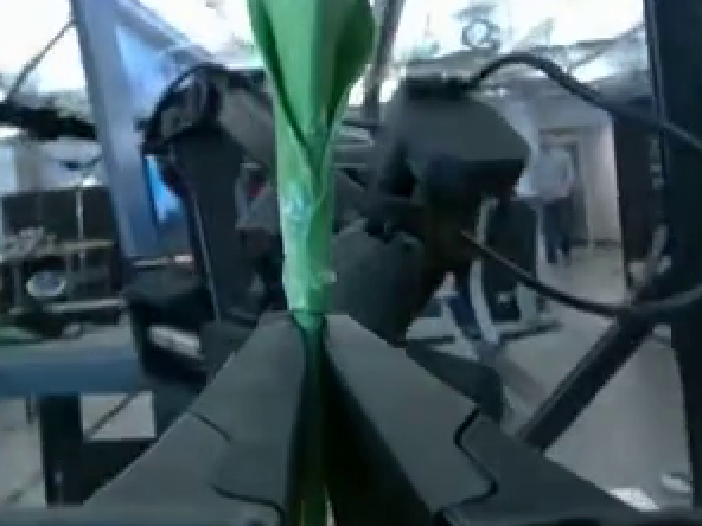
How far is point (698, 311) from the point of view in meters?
0.610

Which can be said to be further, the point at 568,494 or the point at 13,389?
the point at 13,389

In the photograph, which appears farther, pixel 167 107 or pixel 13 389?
pixel 13 389

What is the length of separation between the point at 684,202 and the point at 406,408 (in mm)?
578

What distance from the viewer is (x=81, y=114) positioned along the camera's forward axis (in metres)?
1.220

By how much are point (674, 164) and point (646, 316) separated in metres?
0.114

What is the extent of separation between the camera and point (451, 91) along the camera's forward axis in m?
0.393

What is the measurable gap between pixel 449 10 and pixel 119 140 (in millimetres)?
3453

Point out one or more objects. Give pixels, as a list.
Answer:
- flower stem (304, 136)

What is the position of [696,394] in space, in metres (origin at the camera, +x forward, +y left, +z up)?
(0.618, -0.253, -0.096)

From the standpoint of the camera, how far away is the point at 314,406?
0.300 ft

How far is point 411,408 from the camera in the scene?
3.07 inches

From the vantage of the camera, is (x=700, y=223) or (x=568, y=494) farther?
(x=700, y=223)

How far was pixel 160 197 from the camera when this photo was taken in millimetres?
1039

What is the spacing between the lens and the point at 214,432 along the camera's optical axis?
0.231 feet

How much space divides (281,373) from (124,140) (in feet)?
3.202

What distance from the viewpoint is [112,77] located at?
0.994 meters

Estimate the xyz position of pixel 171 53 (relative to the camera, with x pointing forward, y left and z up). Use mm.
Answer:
(1229, 298, 348)
